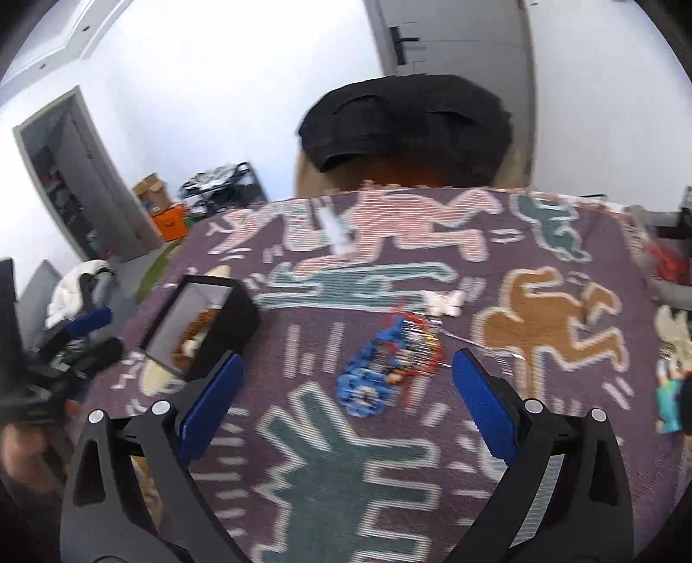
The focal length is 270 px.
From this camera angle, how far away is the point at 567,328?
0.190m

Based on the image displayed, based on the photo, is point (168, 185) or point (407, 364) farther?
point (168, 185)

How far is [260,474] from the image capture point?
173 mm

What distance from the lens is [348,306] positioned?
0.279 metres

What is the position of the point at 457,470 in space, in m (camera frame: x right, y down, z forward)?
(0.082, 0.143, 0.146)

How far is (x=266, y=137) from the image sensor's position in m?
1.567

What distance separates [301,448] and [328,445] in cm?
2.4

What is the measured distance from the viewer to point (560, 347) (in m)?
0.181

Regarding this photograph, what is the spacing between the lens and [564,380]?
16.0 centimetres

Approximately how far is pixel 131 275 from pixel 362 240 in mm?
2948

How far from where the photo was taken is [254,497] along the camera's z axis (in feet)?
0.514

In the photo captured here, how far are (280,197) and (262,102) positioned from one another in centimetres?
76.1

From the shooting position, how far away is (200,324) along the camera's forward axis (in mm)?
290

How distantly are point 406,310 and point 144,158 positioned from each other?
269.8 centimetres

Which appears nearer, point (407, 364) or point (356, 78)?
point (407, 364)

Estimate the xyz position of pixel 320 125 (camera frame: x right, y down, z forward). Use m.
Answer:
(-0.056, -0.328, 0.507)

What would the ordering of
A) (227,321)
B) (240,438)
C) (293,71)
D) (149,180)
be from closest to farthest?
(240,438), (227,321), (293,71), (149,180)

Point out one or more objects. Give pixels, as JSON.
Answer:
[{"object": "thin silver chain", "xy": [475, 344]}]
